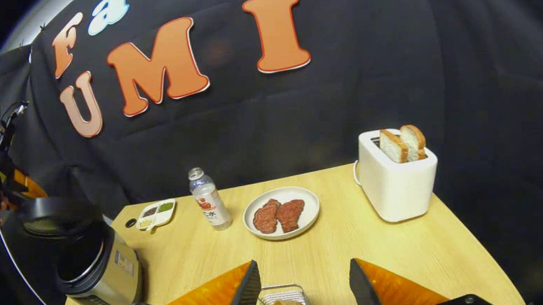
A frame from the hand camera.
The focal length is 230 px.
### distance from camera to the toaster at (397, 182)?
I'd say 364mm.

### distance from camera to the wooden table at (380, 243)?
I'd say 371mm.

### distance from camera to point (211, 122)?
I'd say 727mm.

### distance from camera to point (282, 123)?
I'd say 715mm.

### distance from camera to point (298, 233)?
I'd say 461mm.

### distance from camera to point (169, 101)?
I'd say 696mm.

